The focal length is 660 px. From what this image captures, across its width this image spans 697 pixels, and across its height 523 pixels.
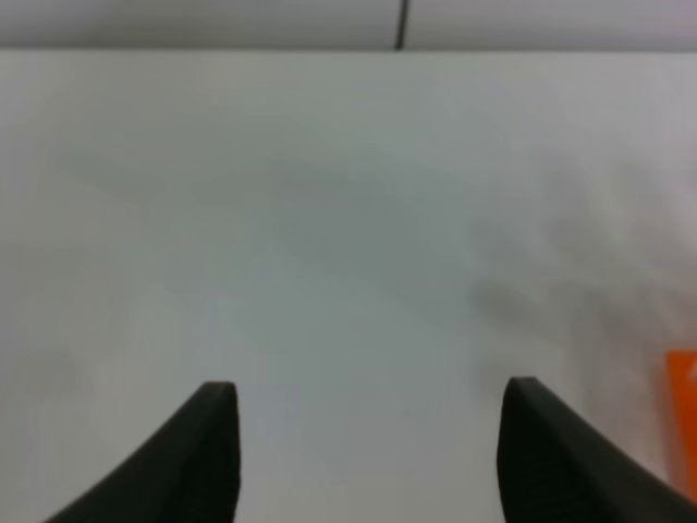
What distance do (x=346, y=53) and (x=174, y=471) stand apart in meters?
0.31

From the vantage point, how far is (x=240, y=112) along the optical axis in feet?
1.10

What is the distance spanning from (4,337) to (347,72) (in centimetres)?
20.7

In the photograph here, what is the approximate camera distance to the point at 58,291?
11.19 inches

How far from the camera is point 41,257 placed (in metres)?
0.29

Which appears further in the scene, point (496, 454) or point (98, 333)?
point (98, 333)

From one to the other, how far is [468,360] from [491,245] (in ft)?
0.19

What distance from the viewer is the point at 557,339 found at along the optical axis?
11.48 inches

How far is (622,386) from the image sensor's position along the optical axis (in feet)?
0.93

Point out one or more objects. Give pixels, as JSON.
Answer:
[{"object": "orange rack", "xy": [685, 418]}]

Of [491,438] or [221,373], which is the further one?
[221,373]

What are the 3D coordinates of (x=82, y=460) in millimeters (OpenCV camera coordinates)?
(-104, 75, 255)

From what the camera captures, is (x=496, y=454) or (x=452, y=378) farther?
(x=452, y=378)

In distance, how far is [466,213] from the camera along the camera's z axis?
0.32 metres

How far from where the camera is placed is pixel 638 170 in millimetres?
342

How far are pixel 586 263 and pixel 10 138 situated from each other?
0.28 meters

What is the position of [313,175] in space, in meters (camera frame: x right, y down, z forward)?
(-0.020, -0.043, 0.321)

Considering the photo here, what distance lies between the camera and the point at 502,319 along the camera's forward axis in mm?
293
